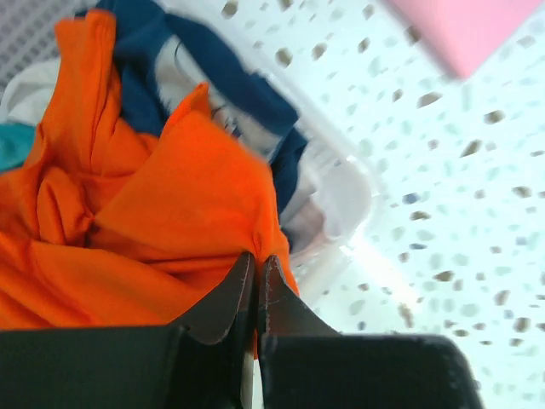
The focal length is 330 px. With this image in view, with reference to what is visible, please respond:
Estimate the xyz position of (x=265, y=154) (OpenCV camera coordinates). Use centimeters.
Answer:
(-0.9, -3.7, 23.2)

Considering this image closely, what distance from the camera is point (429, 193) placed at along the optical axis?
368 millimetres

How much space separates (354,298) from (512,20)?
343 millimetres

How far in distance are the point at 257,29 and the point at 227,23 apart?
1.26 inches

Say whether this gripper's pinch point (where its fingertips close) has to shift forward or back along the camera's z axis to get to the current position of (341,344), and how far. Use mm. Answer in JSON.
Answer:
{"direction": "back", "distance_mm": 115}

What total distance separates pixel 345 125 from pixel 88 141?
0.248m

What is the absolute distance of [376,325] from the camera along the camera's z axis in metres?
0.363

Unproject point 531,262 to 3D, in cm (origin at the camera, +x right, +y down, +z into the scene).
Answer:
(29.2, 6.3, 37.7)

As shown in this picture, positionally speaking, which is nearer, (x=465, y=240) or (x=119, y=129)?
(x=119, y=129)

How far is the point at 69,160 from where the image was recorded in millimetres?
230

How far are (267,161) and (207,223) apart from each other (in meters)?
0.096

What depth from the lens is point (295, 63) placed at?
1.166ft

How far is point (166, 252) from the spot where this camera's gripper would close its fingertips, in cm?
4.6

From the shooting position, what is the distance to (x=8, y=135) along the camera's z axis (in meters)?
0.288

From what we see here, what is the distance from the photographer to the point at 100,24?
0.232 metres

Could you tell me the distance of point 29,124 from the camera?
0.980 ft

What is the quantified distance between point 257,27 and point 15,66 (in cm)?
23.1

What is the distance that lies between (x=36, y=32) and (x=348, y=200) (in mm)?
310

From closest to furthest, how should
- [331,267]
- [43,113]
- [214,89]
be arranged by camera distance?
1. [214,89]
2. [331,267]
3. [43,113]

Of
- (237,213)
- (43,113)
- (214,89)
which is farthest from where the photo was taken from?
(43,113)

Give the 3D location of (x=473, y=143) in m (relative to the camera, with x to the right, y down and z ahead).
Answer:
(0.220, -0.072, 0.372)

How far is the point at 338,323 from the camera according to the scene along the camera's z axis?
1.179 ft

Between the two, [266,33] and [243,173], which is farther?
[266,33]

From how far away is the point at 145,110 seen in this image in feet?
0.779

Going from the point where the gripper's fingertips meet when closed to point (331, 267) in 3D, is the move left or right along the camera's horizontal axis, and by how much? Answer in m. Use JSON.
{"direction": "right", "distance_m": 0.049}

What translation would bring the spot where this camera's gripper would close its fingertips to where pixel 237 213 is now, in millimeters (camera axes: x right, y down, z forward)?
(-10, -22, 3)

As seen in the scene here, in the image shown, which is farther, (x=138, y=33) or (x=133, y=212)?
(x=138, y=33)
